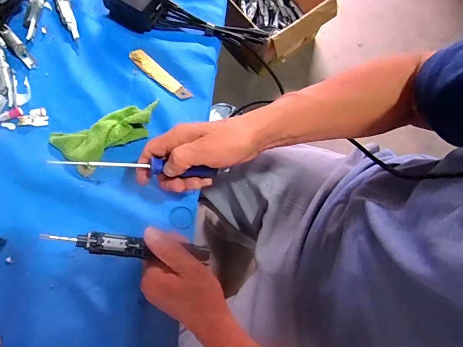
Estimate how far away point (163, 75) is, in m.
0.469
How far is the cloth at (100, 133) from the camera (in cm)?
42.8
